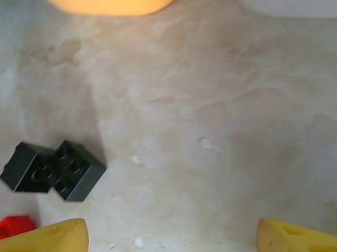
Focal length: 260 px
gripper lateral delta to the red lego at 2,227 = 121 millimeters to the left
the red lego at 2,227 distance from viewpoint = 181 millimeters
